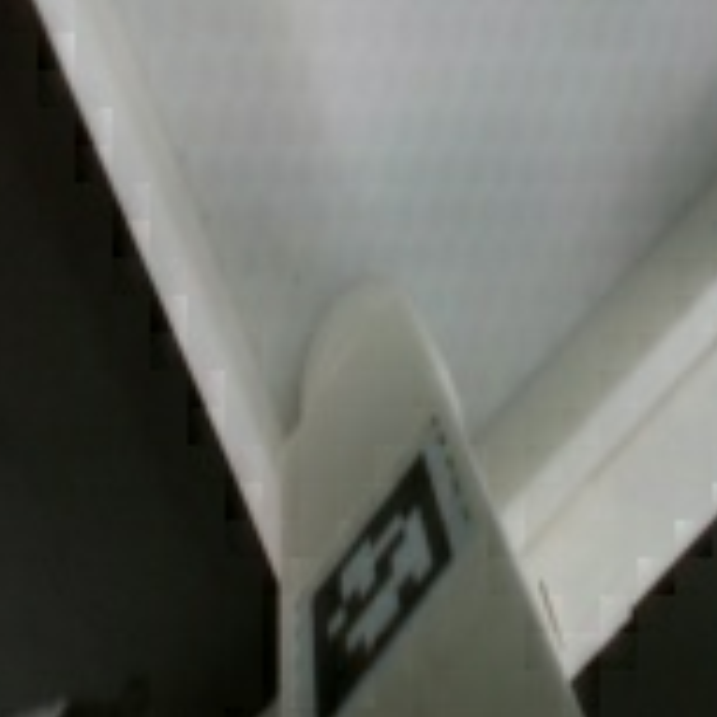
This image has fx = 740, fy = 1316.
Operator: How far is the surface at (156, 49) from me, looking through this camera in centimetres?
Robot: 16.1cm
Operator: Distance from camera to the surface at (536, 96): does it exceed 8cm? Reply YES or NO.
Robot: YES
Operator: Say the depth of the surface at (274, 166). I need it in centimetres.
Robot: 16.7cm
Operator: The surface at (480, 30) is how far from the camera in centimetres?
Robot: 16.6cm
